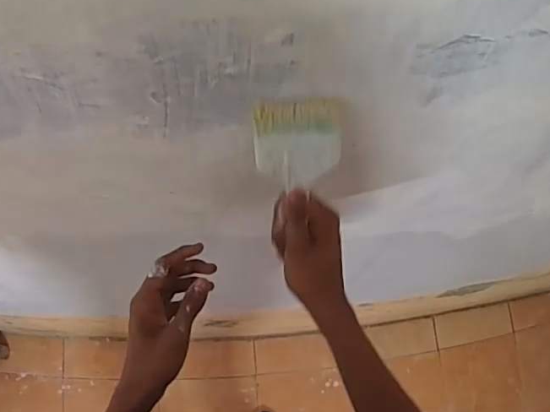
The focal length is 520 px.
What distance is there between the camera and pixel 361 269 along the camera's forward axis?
3.198ft

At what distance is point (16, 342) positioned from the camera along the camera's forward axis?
4.901ft

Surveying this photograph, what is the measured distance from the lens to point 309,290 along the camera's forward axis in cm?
47.6

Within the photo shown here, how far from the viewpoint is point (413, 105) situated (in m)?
0.42

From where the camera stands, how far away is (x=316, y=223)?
477 mm

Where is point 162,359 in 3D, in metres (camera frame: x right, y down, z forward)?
(-0.097, 0.141, 0.445)

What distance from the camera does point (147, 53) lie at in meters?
0.33

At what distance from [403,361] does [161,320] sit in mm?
1297

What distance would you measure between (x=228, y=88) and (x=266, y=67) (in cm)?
3.6

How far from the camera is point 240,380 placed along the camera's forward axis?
4.926ft

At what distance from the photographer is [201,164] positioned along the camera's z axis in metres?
0.49

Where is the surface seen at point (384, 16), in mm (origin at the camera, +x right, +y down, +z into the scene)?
(74, -122, 319)

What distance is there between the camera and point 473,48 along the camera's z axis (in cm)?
35.7

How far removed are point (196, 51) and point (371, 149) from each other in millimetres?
218

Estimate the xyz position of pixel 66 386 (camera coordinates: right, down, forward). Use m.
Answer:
(-0.618, 0.584, 1.452)
